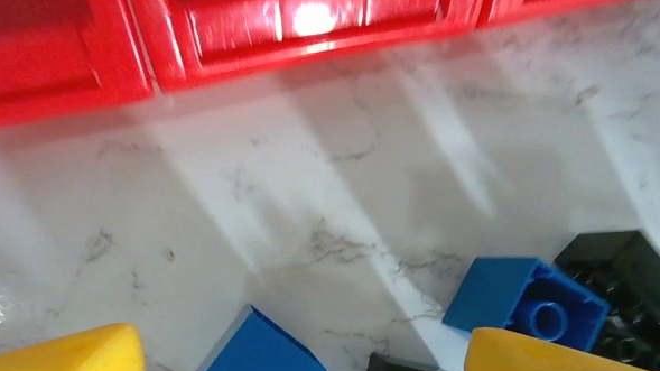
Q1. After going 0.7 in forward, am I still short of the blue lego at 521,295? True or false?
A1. True.

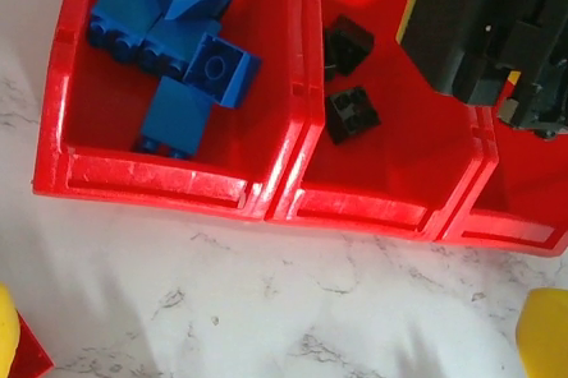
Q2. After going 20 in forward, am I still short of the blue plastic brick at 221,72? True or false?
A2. False.

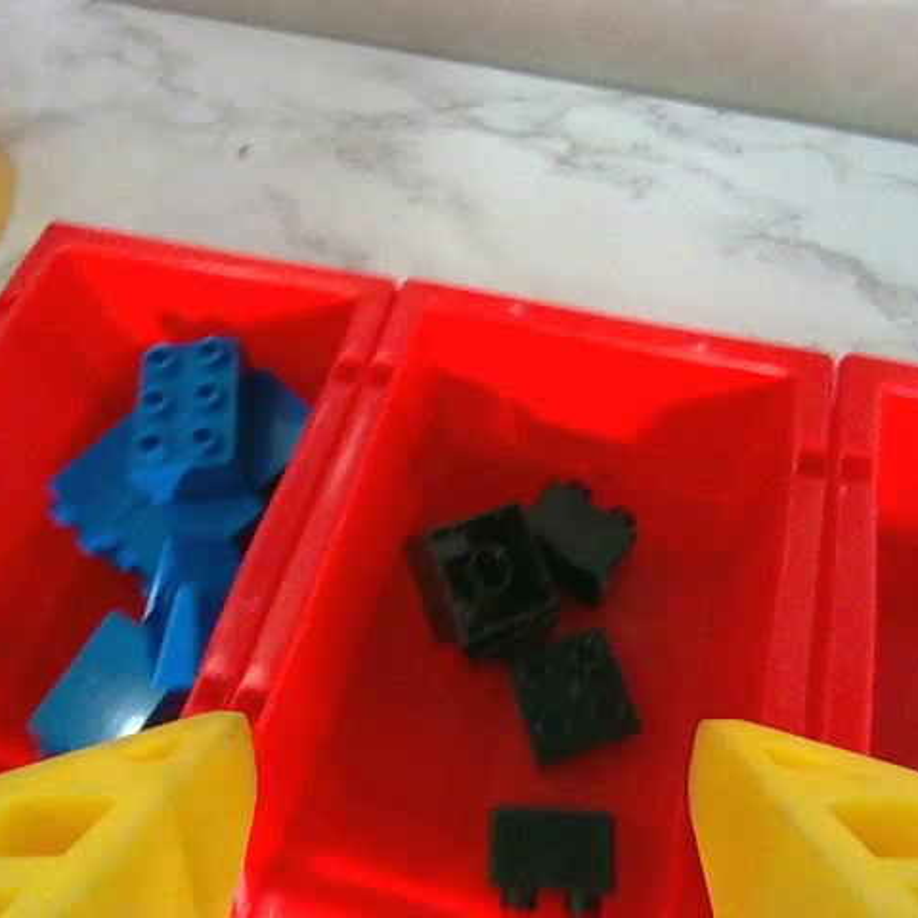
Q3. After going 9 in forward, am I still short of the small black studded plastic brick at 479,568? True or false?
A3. False.

